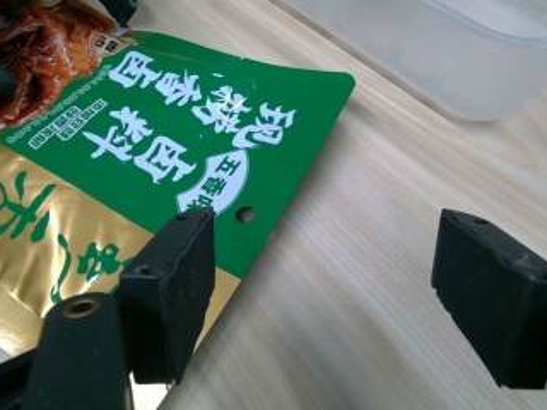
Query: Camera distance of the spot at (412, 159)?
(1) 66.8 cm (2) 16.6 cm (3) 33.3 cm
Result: 2
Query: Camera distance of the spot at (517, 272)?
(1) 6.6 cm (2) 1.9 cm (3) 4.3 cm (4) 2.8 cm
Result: 1
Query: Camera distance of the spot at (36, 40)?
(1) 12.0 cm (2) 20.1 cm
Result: 2
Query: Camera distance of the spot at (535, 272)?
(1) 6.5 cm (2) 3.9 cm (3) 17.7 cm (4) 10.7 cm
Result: 1
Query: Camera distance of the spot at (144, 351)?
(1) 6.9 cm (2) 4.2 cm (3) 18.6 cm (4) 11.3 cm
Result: 1
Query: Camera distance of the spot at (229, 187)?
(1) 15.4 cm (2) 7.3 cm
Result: 1
